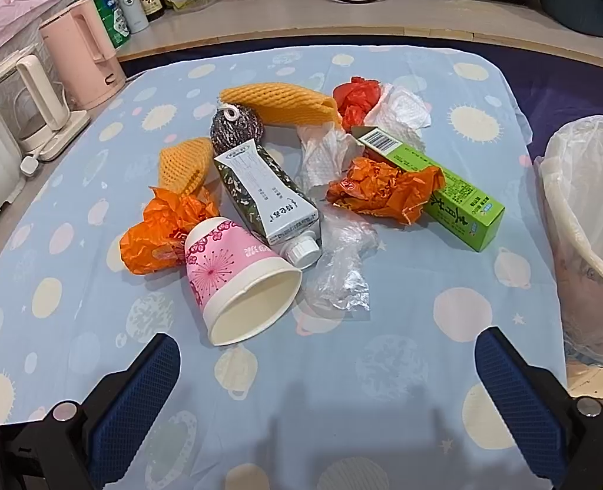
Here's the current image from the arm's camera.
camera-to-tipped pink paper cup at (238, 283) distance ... 249 mm
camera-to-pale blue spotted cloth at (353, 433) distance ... 221 mm
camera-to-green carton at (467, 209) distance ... 266 mm
